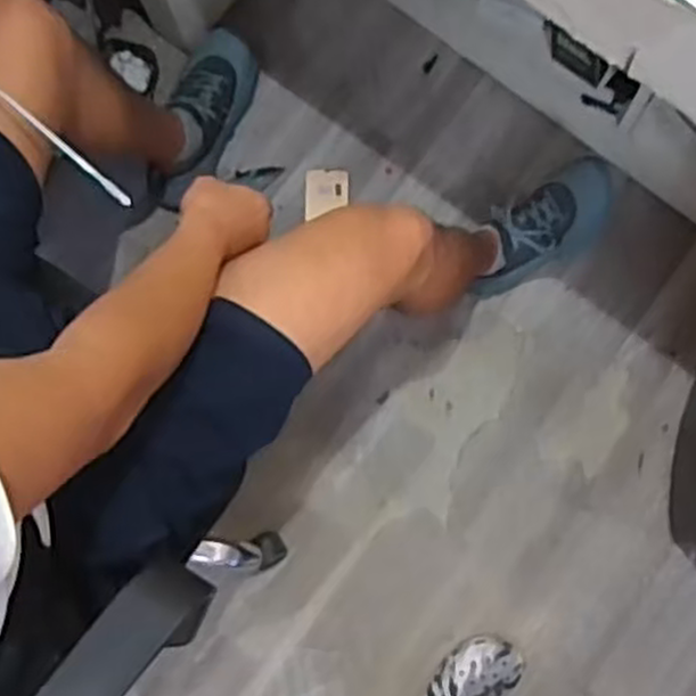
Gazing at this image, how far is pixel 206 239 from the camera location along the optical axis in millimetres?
804

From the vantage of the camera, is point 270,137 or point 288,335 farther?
point 270,137

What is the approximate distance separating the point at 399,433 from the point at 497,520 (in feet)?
0.692

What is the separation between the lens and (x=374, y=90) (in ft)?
4.672

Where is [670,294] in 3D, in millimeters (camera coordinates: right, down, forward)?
(530, -86, 1311)

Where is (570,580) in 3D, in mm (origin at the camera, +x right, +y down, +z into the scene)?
(361, 378, 1270)

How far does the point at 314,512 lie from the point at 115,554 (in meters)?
0.624

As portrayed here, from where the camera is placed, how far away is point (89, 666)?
2.050ft

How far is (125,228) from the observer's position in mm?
1410

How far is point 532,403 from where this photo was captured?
132.2 cm

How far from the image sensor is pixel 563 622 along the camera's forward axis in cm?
125.5

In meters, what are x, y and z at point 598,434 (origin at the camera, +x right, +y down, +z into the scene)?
(0.412, 0.143, 1.302)

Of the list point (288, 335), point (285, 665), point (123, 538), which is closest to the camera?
point (123, 538)

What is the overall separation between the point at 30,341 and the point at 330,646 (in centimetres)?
73.3

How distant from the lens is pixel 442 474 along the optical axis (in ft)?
4.292

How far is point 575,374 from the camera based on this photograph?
1.319 meters

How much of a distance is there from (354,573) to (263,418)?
56.2 cm

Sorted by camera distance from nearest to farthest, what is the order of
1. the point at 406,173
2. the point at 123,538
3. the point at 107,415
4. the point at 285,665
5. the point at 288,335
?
the point at 107,415 → the point at 123,538 → the point at 288,335 → the point at 285,665 → the point at 406,173

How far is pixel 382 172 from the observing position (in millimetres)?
1383

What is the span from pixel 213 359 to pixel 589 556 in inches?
31.29

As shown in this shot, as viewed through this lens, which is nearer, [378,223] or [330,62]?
[378,223]

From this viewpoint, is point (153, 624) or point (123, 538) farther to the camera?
point (123, 538)

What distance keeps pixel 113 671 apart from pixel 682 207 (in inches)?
43.75
